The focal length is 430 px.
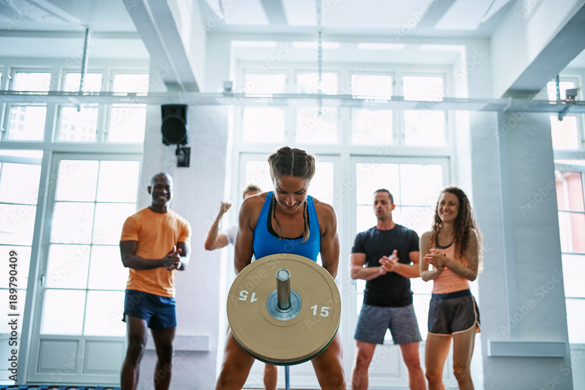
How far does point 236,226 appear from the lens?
3512 mm

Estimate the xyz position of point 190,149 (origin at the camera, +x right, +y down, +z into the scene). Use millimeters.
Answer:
(-999, -446, 4203)

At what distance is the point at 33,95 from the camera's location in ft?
12.3

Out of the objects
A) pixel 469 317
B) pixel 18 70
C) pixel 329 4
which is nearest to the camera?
pixel 469 317

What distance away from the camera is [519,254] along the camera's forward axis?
4.05 m

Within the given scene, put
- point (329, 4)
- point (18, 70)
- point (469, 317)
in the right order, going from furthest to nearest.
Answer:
point (18, 70) > point (329, 4) > point (469, 317)

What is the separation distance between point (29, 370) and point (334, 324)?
149 inches

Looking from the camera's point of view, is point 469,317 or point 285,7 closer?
point 469,317

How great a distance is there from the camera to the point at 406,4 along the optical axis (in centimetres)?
404

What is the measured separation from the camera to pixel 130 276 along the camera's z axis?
3.08 metres

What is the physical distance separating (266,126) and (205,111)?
70cm

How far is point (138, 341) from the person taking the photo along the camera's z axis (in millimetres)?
2891

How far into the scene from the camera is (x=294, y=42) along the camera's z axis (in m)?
4.59

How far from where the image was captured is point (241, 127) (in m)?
4.65

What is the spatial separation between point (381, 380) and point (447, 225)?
6.14 feet

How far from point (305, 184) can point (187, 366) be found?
2.77 meters

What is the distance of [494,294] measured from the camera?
3.98 m

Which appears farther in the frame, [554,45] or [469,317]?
[554,45]

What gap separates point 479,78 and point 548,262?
195 cm

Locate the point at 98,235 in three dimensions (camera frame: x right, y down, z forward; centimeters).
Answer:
(-194, 41, 431)

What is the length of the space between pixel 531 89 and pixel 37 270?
508 centimetres

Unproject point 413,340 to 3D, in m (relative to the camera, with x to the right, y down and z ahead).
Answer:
(0.85, 1.02, 3.03)

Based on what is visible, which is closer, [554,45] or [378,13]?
[554,45]
